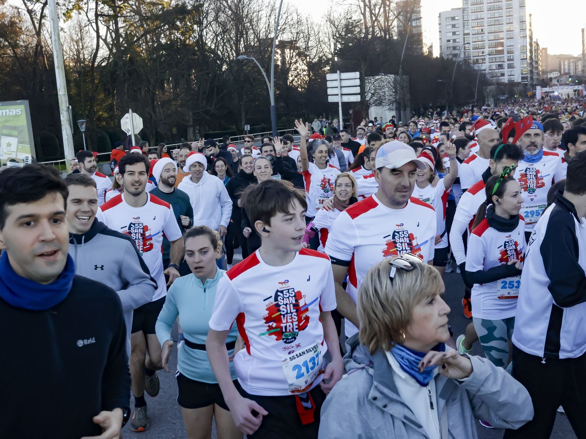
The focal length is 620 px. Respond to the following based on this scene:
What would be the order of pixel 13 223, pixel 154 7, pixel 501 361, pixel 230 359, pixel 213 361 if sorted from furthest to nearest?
1. pixel 154 7
2. pixel 501 361
3. pixel 230 359
4. pixel 213 361
5. pixel 13 223

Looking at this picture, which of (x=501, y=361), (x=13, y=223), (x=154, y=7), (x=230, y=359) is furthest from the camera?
(x=154, y=7)

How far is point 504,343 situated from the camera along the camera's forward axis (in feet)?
15.3

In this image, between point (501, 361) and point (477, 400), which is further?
point (501, 361)

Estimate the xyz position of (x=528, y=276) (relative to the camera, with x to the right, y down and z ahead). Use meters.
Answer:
(1.36, 0.33, 3.58)

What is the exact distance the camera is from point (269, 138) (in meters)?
15.5

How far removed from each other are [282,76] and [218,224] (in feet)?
152

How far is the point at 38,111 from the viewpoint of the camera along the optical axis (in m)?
38.2

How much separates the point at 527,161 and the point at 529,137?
374 mm

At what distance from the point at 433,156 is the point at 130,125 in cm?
1671

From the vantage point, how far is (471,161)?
27.8 feet

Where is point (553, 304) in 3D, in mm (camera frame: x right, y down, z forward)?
(1453, 473, 3471)

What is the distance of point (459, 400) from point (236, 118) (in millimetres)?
47920

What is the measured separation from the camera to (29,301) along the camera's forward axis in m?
2.17

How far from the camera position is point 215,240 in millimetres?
4384

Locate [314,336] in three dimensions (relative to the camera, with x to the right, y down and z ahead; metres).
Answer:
(0.11, 0.60, 3.21)

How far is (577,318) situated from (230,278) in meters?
1.94

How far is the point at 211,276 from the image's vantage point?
13.9 ft

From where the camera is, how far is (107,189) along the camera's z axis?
1013 cm

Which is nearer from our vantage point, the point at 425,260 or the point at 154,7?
the point at 425,260

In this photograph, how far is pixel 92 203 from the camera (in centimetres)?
414

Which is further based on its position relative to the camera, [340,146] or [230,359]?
[340,146]

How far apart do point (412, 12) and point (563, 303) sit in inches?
2246
